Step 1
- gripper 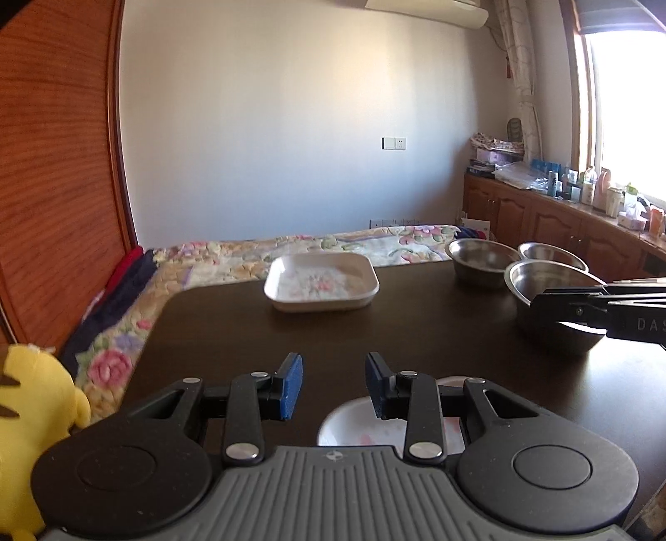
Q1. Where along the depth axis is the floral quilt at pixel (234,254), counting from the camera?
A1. around 131.4 centimetres

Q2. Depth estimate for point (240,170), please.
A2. around 194.3 centimetres

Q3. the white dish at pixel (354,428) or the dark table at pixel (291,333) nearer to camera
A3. the white dish

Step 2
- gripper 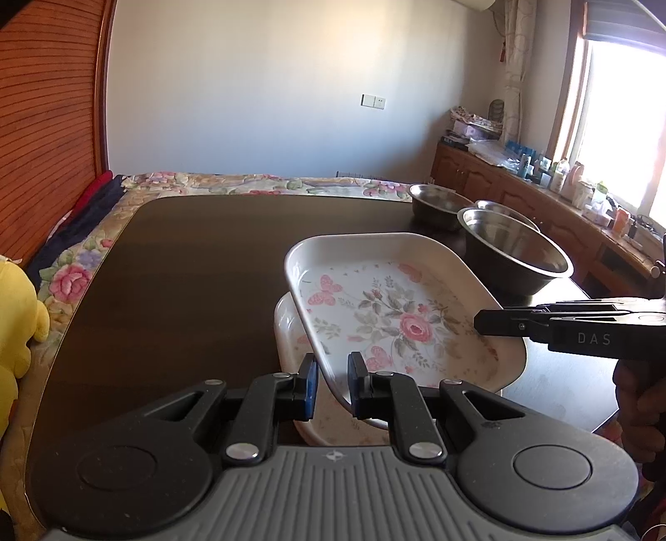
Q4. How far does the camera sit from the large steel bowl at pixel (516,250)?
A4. around 42.2 centimetres

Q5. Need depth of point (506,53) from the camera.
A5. around 152.2 centimetres

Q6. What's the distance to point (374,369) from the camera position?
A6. around 17.6 centimetres

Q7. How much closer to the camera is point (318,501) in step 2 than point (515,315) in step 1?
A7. 31.9 centimetres

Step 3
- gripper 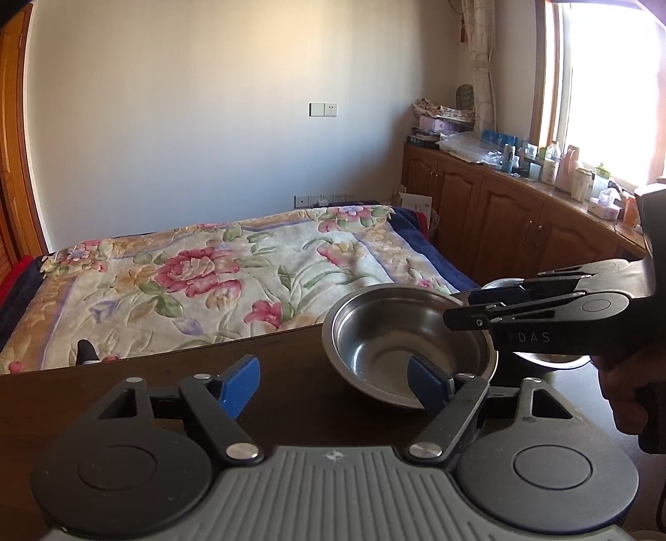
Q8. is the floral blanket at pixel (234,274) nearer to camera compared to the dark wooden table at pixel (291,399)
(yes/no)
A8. no

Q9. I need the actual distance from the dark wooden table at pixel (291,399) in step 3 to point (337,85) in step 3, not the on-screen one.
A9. around 192.9 centimetres

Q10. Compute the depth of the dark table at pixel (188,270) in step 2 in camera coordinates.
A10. around 29.7 centimetres

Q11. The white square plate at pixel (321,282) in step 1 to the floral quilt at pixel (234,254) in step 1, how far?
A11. around 97.4 centimetres

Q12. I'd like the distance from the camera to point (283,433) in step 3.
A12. around 19.4 centimetres

